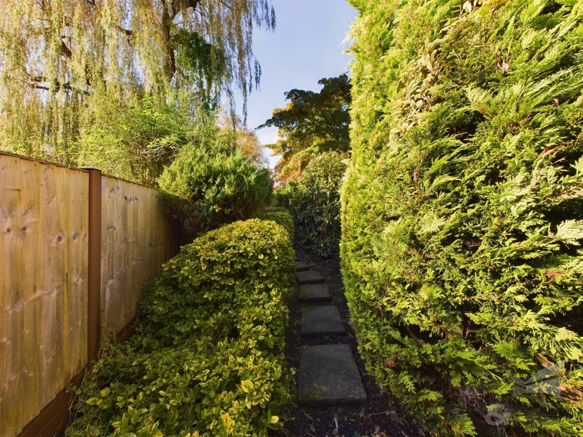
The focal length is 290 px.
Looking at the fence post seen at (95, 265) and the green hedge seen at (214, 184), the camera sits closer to the fence post.
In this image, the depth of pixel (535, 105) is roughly 1.72 meters.
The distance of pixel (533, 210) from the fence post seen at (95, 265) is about 3.29 meters.
